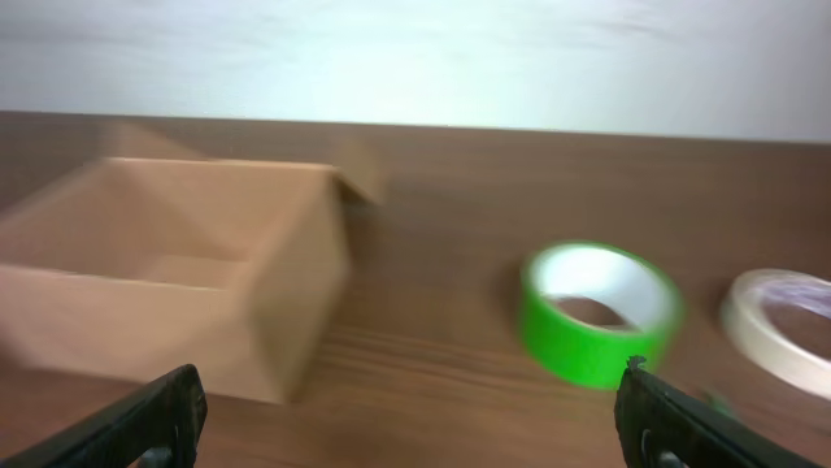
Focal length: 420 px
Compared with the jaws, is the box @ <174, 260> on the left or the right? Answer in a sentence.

Compared with the jaws, the box @ <174, 260> is off to the left.

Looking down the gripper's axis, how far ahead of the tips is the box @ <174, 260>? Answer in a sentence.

Along the tool axis, the box @ <174, 260> sits beyond the tool tip by 27.1 centimeters.

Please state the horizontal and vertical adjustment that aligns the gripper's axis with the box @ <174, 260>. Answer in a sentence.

To center the box @ <174, 260> on the tool axis, the gripper moves 22.3 centimeters to the left and 11.5 centimeters down.

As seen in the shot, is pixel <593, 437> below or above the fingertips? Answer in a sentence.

Pixel <593, 437> appears below the fingertips in the shot.

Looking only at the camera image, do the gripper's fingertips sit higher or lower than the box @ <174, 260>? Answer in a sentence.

In the camera image, the gripper's fingertips appear lower than the box @ <174, 260>.

